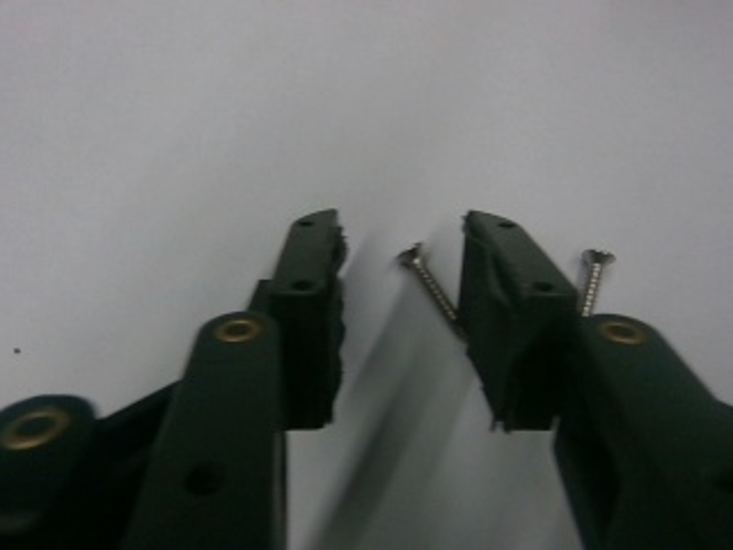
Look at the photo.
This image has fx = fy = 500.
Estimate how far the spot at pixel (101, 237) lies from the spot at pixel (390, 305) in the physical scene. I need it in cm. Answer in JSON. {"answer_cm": 6.8}
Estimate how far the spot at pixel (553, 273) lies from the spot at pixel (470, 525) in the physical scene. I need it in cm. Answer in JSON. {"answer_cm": 5.2}
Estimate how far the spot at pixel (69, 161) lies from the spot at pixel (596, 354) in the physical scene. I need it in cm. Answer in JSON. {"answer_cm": 12.3}
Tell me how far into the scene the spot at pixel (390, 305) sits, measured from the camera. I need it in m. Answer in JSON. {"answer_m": 0.110}
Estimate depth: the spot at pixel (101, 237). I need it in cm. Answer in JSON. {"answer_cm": 11.4}
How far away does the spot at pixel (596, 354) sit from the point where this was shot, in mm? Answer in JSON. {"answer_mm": 65}
